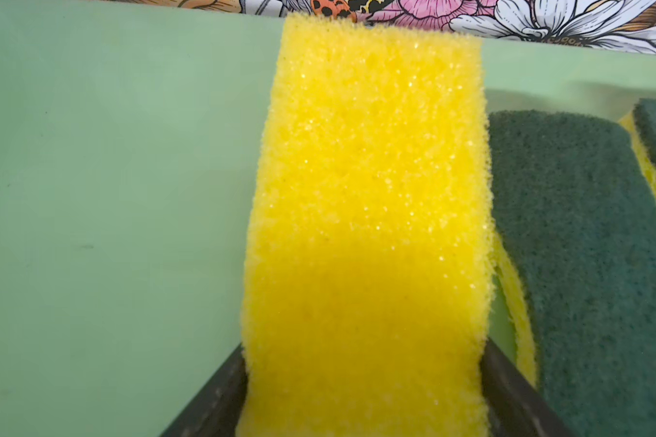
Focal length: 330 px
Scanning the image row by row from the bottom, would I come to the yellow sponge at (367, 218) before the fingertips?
no
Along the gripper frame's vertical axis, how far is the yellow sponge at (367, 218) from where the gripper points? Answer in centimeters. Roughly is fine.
4 cm up
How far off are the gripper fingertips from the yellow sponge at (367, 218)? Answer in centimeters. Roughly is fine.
roughly 4 cm
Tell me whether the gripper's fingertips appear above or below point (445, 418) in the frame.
above
